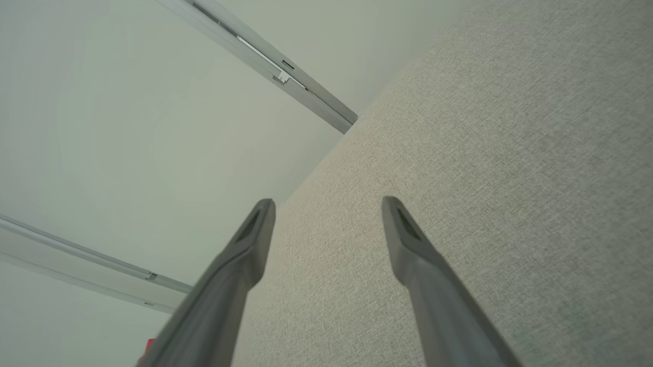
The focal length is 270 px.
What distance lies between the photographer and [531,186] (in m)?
0.168

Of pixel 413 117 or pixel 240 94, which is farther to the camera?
pixel 240 94

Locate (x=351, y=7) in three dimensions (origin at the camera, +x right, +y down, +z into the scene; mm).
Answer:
(58, -402, 611)

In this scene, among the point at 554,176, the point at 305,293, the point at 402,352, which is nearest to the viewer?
the point at 554,176

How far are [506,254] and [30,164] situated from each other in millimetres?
1157

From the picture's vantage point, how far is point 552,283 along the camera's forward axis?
13.9 cm

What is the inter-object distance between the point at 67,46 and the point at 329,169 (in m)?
0.706

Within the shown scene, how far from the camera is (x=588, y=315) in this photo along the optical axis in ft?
0.403

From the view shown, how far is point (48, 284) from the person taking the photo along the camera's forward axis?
83.1 cm

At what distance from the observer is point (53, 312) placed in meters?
0.790

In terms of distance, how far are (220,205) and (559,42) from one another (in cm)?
88.2

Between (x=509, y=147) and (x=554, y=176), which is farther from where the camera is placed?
(x=509, y=147)

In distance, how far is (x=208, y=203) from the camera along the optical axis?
87.8cm

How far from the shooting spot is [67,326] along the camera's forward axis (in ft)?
2.588

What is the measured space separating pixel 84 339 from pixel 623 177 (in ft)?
4.040

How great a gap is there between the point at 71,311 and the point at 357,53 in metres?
1.182

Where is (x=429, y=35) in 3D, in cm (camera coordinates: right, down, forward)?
(25.0, -36.1, 65.4)

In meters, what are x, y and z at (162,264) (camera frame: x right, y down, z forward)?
(-0.642, 0.318, 1.025)

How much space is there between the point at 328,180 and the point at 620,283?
0.316 metres

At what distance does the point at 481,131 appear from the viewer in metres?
0.218

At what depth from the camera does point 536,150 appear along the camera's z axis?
0.176 m

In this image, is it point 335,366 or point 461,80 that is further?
point 461,80

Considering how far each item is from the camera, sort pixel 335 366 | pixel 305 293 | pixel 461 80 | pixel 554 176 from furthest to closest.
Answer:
pixel 305 293 > pixel 461 80 > pixel 335 366 > pixel 554 176
